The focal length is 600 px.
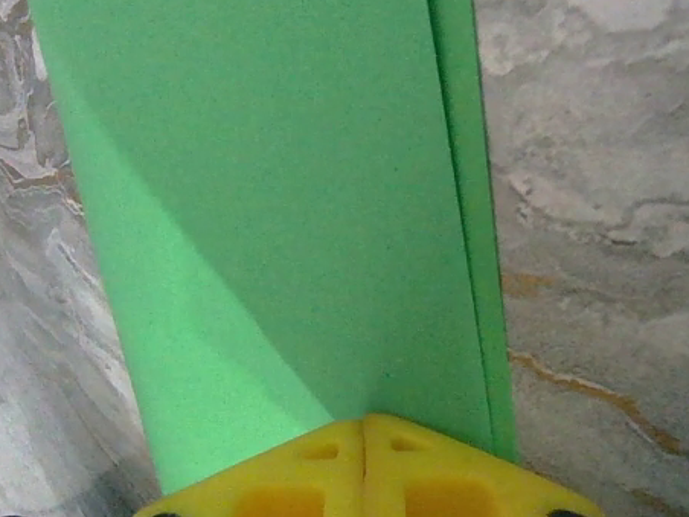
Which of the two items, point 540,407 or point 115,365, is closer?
point 540,407

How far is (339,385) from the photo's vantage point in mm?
97

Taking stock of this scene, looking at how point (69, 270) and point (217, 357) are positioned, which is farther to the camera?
point (69, 270)

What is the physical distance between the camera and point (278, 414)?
0.364ft

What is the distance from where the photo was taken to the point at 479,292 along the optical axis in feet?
0.246

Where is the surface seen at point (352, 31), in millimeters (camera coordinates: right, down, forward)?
(1, -29, 75)

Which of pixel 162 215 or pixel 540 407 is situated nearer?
pixel 540 407

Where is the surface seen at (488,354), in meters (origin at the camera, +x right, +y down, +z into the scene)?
(0.019, 0.012, 0.077)

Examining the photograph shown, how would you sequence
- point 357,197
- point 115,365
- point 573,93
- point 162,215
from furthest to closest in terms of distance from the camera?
point 115,365 > point 162,215 > point 357,197 > point 573,93

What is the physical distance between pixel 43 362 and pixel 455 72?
0.178 m

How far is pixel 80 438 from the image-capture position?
0.630 ft

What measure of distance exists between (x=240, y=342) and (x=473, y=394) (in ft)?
0.162

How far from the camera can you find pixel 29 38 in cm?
14.2

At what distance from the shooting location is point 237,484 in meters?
0.073

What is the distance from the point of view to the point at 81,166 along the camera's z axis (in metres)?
0.136

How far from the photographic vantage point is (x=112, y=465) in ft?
0.586

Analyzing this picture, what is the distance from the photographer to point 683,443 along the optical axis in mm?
63

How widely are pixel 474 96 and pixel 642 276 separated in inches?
1.06

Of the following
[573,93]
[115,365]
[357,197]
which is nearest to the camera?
[573,93]

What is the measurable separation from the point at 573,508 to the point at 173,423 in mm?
100

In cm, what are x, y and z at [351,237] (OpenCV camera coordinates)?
(0.1, -0.3, 8.6)

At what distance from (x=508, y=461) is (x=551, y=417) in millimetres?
10

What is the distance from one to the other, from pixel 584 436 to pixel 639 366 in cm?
1.2
